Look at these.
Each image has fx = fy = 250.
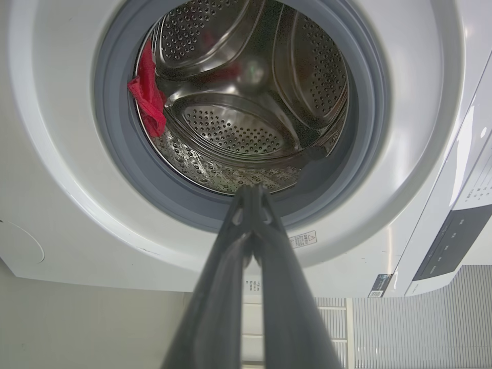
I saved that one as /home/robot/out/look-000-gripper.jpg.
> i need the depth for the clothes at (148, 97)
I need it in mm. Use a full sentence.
The clothes at (148, 97) have a depth from the camera of 370 mm.
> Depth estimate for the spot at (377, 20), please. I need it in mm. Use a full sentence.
The range from the camera to the spot at (377, 20) is 232 mm.
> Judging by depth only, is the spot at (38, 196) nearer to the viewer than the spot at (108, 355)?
yes
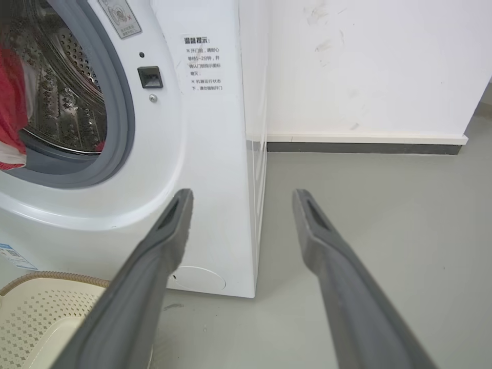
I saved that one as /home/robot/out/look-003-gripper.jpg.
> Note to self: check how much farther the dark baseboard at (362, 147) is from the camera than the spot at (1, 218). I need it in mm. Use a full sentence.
Behind the spot at (1, 218), at a greater camera distance, sits the dark baseboard at (362, 147), by 475 mm.
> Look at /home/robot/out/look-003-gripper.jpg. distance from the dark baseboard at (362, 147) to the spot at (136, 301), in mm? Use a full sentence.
In the real scene, the dark baseboard at (362, 147) and the spot at (136, 301) are separated by 985 mm, point to point.
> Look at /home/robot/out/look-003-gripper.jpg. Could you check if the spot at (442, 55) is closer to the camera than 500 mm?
no
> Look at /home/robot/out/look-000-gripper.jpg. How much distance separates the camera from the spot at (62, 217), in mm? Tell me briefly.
The spot at (62, 217) sits 386 mm from the camera.
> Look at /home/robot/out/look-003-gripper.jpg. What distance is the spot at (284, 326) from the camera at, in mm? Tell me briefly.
The spot at (284, 326) sits 516 mm from the camera.
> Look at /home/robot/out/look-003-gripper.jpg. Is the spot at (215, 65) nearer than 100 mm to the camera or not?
no
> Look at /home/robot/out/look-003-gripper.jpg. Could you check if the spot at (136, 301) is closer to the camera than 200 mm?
yes
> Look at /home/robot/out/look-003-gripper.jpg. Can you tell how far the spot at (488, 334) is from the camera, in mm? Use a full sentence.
The spot at (488, 334) has a depth from the camera of 475 mm.
